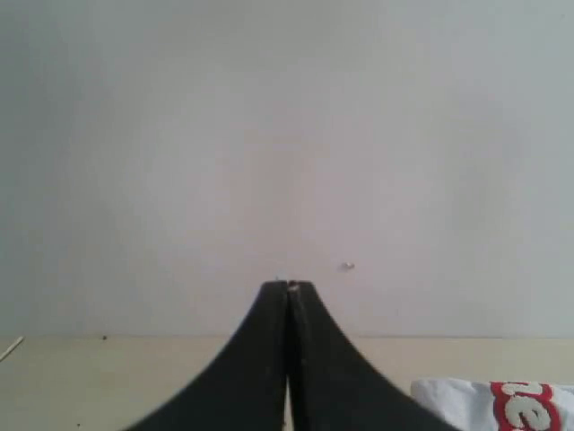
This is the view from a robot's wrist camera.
which nearer the spot at pixel (289, 38) vs the spot at pixel (354, 280): the spot at pixel (289, 38)
the spot at pixel (328, 144) depth (from camera): 65 cm
the spot at pixel (289, 38) / the spot at pixel (354, 280) distance: 39 cm
